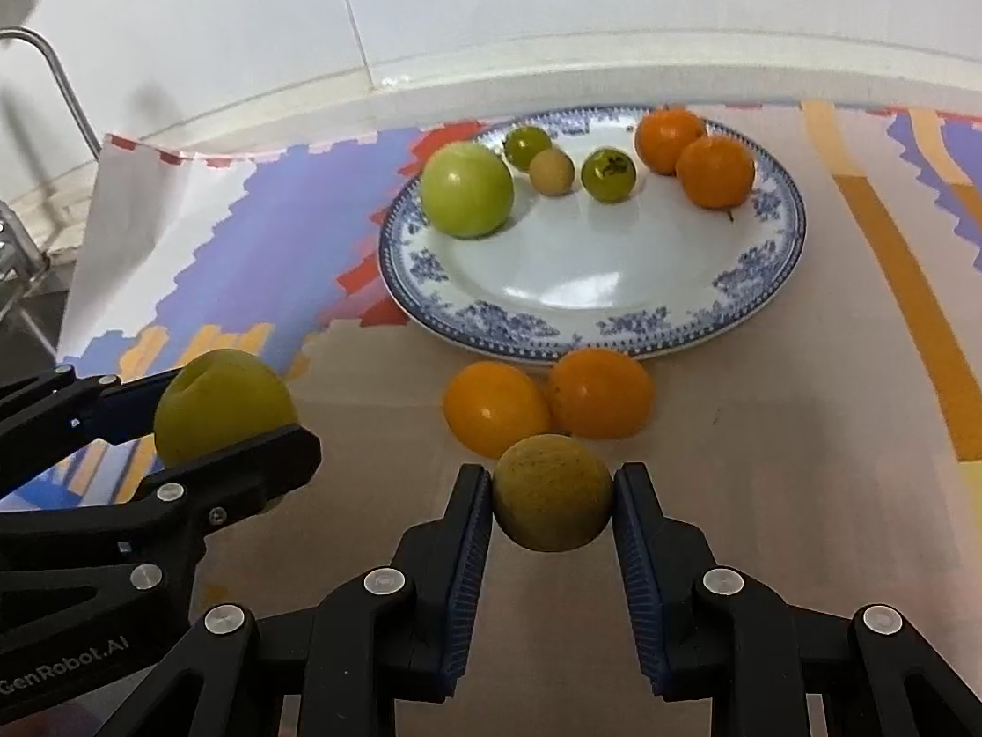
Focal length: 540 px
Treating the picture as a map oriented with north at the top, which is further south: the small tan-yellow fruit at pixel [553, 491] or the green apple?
the small tan-yellow fruit

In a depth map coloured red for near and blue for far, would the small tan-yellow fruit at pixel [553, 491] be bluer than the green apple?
no

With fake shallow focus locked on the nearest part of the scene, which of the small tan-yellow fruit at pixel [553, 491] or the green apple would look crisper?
the small tan-yellow fruit

